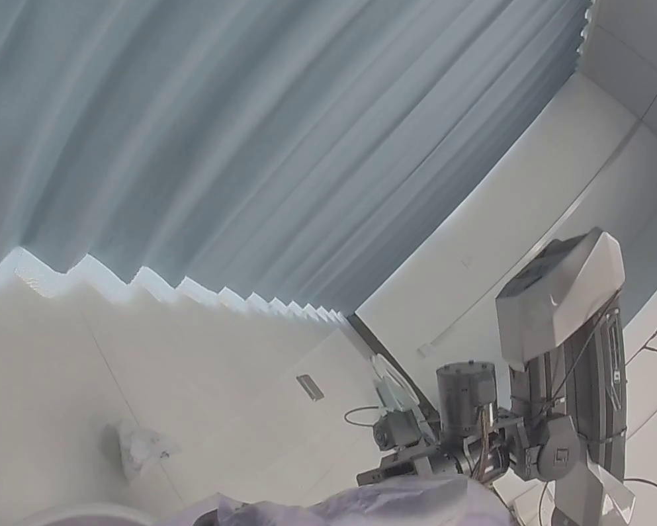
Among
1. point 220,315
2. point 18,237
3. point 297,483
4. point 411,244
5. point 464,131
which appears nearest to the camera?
point 18,237

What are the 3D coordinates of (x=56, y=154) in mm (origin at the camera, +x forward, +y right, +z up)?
(536, -511, 246)

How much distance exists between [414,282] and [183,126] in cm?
210.8

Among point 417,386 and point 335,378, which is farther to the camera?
point 417,386

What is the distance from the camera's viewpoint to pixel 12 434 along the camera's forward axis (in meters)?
0.309

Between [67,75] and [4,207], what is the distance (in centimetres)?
26.3

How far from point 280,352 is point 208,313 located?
0.341 metres

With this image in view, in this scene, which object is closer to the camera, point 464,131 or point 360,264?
point 464,131

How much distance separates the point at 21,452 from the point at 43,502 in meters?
0.084

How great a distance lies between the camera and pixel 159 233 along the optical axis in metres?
0.788

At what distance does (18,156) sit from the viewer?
0.423 m

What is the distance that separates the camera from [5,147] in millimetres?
411

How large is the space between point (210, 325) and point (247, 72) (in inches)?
28.74

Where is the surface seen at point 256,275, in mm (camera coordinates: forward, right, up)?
(1340, -280, -46)

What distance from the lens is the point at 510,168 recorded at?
241.4 centimetres

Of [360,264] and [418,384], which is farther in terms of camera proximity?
[418,384]

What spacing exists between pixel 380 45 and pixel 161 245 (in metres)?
0.843

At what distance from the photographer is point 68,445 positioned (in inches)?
14.74

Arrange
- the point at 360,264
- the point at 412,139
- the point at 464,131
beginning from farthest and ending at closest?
the point at 360,264
the point at 464,131
the point at 412,139

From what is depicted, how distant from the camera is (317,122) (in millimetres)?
964

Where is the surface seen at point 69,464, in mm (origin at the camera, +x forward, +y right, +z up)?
(351, -378, -295)

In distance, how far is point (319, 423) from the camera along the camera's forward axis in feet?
3.584

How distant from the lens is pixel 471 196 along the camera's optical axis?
8.188ft
